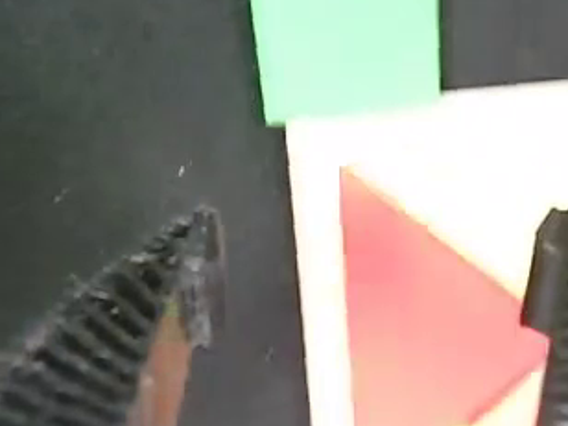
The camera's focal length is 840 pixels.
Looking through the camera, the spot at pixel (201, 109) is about 18.6 centimetres away.
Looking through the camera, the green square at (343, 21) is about 16.5 centimetres away.
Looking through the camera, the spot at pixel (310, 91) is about 17.4 centimetres away.
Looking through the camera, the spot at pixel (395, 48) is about 16.9 centimetres away.
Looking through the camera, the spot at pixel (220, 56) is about 18.0 centimetres away.
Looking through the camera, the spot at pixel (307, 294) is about 20.7 centimetres away.
